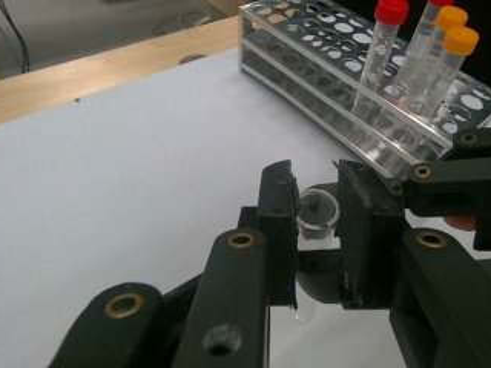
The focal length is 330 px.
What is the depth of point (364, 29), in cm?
33.0
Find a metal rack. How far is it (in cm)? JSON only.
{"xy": [304, 36], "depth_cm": 31.0}
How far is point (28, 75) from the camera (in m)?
0.368
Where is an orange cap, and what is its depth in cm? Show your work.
Pixel: (462, 37)
Endpoints: (446, 33), (474, 47)
Apparent size = sqrt((474 - 446)^2 + (47 - 33)^2) = 31 px
Actual size ≈ 2.1 cm
Depth = focal length * actual size / apparent size = 330 * 2.1 / 31 = 22.4 cm
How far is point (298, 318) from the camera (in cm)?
21.2
